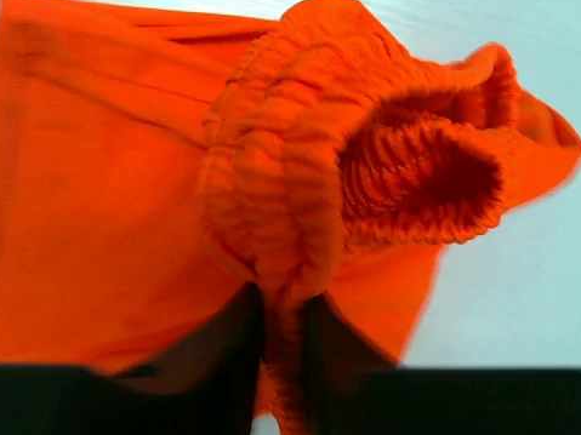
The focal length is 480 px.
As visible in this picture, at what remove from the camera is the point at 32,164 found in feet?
0.897

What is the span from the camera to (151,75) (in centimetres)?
26.9

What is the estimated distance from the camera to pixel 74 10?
0.262 meters

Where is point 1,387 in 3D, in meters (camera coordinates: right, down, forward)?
(-0.020, 0.012, 0.033)

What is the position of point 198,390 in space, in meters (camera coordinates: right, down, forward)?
(-0.012, 0.023, 0.063)

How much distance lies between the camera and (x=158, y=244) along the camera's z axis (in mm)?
277

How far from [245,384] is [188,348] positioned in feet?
0.049

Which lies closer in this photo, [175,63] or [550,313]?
[175,63]

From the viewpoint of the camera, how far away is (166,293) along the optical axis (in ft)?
0.921

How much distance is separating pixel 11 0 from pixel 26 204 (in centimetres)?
11.0

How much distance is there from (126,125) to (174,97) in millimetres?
32

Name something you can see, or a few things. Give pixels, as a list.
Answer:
- waistband (364, 141)

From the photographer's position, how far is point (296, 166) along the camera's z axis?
3.98 inches

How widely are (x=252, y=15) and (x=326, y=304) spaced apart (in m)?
0.212

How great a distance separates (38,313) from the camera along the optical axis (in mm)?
284

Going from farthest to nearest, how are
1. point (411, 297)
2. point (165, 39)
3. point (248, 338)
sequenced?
1. point (411, 297)
2. point (165, 39)
3. point (248, 338)

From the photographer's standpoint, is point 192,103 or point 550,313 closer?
point 192,103

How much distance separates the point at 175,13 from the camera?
0.881ft
